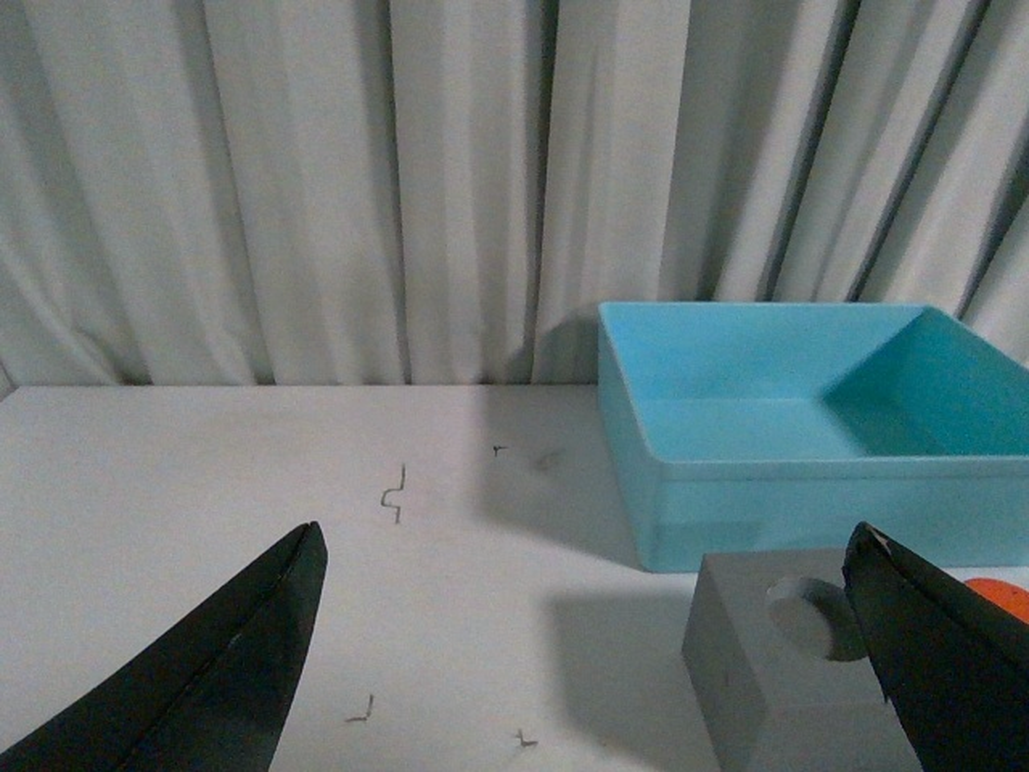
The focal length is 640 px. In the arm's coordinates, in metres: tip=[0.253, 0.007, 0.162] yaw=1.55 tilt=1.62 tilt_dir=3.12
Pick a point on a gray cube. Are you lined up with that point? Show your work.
Gray cube: pixel (774, 650)
Going straight down, the gripper lands: below the picture
Offset right in the picture ≈ 0.115 m
Offset up in the picture ≈ 0.121 m
Picture right, in the arm's axes = (cos(yaw), sin(yaw)) = (cos(1.55), sin(1.55)) = (0.021, 1.000)
Picture up, in the arm's axes = (-sin(yaw), cos(yaw)) = (-1.000, 0.021)
Move = offset right * picture right + offset up * picture up = 0.115 * (0.021, 1.000) + 0.121 * (-1.000, 0.021) = (-0.119, 0.118) m
Target = tip + move = (0.253, 0.007) + (-0.119, 0.118) = (0.134, 0.125) m
Distance to move = sqrt((-0.119)^2 + 0.118^2) = 0.168 m
Lined up (within 0.02 m)? 0.168 >= 0.02, so no
